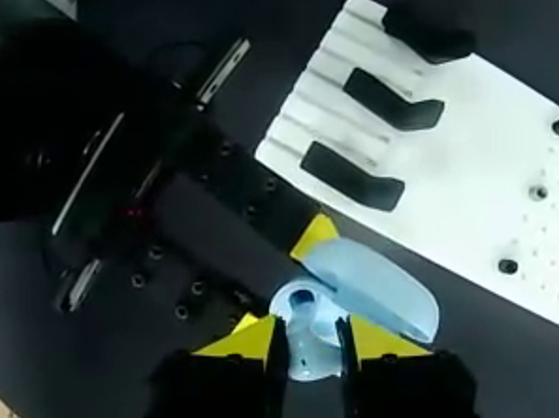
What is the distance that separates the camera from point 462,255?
0.26 meters

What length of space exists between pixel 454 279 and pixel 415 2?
222mm

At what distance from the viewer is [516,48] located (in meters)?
0.27

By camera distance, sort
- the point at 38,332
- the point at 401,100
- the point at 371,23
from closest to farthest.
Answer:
the point at 401,100
the point at 371,23
the point at 38,332

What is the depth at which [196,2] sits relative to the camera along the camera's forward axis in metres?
0.30

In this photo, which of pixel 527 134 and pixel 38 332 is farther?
pixel 38 332

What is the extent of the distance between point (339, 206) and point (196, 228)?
0.343 ft

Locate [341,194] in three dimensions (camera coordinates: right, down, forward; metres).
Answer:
(0.043, -0.010, 0.272)

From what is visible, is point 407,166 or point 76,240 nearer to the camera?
point 76,240

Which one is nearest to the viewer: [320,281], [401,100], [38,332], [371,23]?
[320,281]

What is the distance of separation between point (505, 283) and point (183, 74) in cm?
29.3

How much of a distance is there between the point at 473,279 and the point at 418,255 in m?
0.04

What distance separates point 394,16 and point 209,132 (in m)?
0.19

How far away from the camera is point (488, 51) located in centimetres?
27.0

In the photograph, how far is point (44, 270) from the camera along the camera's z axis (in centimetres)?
29.8

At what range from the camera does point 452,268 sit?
0.853ft

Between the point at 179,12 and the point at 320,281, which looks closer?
the point at 320,281

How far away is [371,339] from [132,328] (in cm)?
24.0

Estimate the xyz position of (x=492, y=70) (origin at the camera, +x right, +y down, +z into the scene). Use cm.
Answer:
(16.3, -10.6, 26.4)

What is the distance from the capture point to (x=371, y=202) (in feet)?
0.81

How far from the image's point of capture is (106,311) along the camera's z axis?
0.29m

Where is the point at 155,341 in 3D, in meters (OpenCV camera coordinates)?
(-0.097, 0.102, 0.285)

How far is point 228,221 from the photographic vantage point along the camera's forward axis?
286 mm
